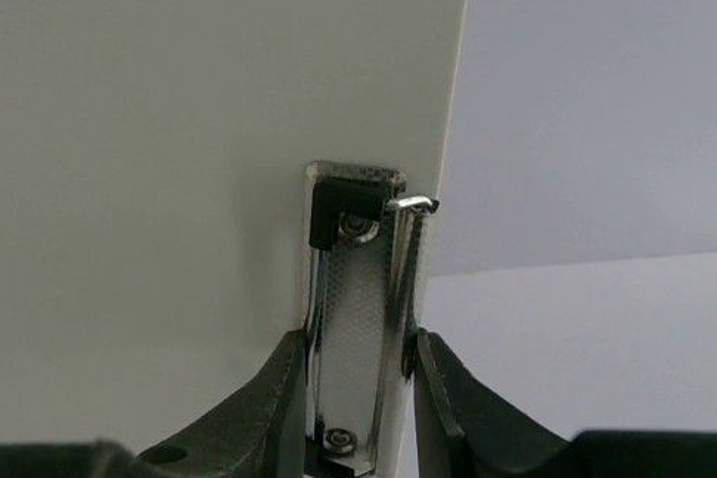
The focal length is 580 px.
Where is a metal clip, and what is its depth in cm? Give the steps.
Position in the image: (365, 229)
Edge pixels: (306, 323), (416, 327)
Size in pixels = sqrt((416 - 306)^2 + (327 - 323)^2) = 110 px
Real size: about 2.7 cm
Depth = focal length * real size / size in pixels = 580 * 2.7 / 110 = 14.2 cm
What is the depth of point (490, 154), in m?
0.433
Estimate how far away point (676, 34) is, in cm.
43.0
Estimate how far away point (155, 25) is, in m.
0.127
